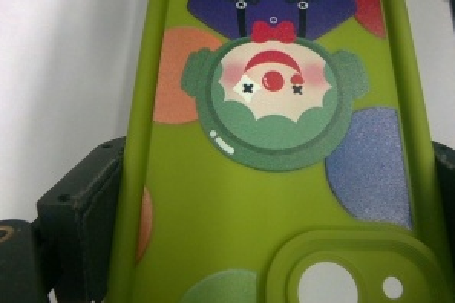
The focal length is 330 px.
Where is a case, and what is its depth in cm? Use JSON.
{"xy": [259, 202], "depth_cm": 7.1}
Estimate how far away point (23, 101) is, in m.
0.174
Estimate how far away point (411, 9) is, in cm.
19.7
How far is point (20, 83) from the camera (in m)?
0.177
